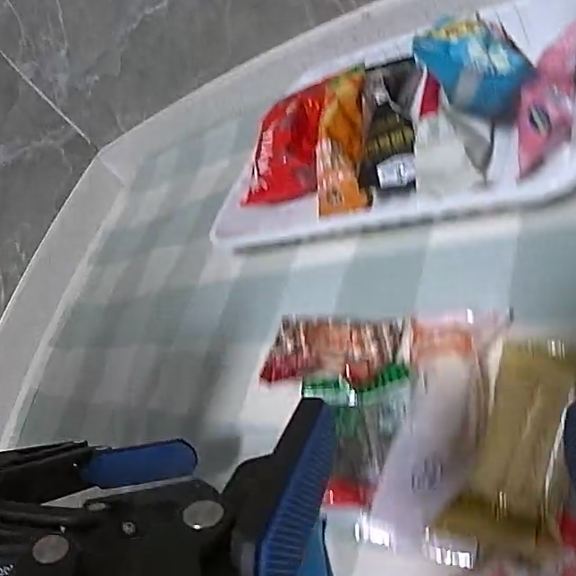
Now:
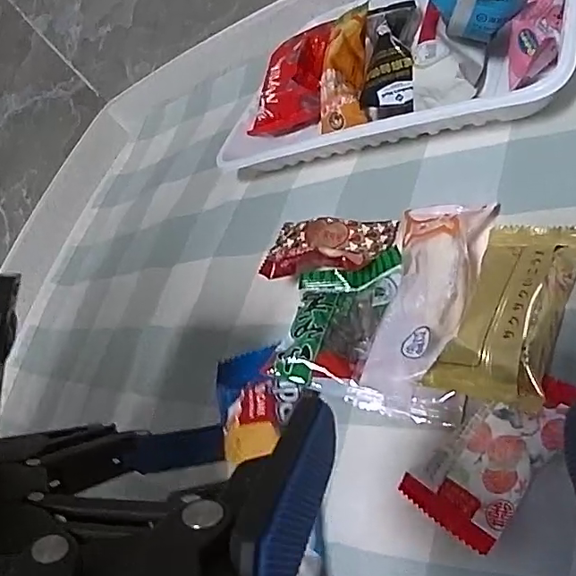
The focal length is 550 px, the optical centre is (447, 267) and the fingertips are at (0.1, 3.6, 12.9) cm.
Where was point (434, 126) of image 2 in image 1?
[438, 214]
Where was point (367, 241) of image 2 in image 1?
[371, 348]
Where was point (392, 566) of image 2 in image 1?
out of view
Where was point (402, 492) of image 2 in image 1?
out of view
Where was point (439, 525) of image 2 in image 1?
out of view
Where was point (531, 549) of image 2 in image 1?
out of view
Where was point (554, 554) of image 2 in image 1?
out of view
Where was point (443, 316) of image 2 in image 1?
[456, 447]
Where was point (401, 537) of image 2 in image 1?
out of view
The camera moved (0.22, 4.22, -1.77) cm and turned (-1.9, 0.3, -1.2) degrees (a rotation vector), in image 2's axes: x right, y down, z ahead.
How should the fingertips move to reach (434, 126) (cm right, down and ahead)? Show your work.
In image 1: (438, 214)
Lens distortion: small
Without the rotation = (438, 214) rotated by (1.9, -0.3, 1.2) degrees = (436, 195)
Disparity in y = 195 - 126 = 69 px
Pixels from centre = 195 - 267 = -72 px
Depth = (focal length * move down - pixels from centre * move ahead) / disparity = (550 * 4.22 - (-72) * (-1.77)) / 69 = (2321 - 127.44) / 69 = 2193.56 / 69 = 31.8 cm
Right of the camera: about -0.8 cm
Down from the camera: about -8.3 cm
From the fingertips = (right, down, depth) - fingertips = (-0.8, -8.3, 31.8) - (0.1, 3.6, 12.9) = (-0.9, -11.9, 18.9) cm
Would the fingertips close on that exact spot? no
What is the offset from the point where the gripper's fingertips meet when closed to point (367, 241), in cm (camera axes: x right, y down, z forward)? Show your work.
In image 1: (371, 348)
Lens distortion: small
Without the rotation = (371, 348) rotated by (1.9, -0.3, 1.2) degrees = (367, 328)
Disparity in y = 328 - 241 = 87 px
Pixels from centre = 328 - 267 = 61 px
Depth = (focal length * move down - pixels from centre * move ahead) / disparity = (550 * 4.22 - 61 * (-1.77)) / 87 = (2321 - (-107.97)) / 87 = 2428.97 / 87 = 27.9 cm
Right of the camera = (x - centre x) * depth / focal length = (367 - 447) * 27.9 / 550 = -4.1 cm
Down from the camera = (y - centre y) * depth / focal length = (241 - 267) * 27.9 / 550 = -1.3 cm
From the fingertips = (right, down, depth) - fingertips = (-4.1, -1.3, 27.9) - (0.1, 3.6, 12.9) = (-4.2, -4.9, 15.0) cm
Would the fingertips close on that exact spot? no
